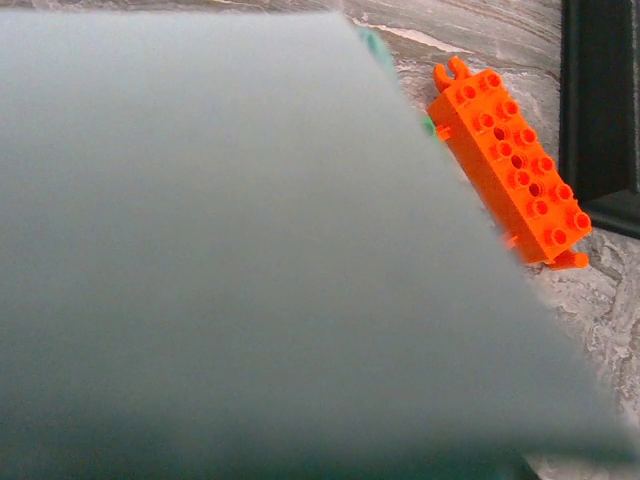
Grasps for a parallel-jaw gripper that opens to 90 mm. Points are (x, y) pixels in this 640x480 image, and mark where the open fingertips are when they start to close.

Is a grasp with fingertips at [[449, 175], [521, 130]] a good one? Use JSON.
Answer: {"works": true}

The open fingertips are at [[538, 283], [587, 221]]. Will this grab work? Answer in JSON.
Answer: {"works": false, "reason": "slips"}

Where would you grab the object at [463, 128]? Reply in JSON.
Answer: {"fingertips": [[416, 167], [523, 107]]}

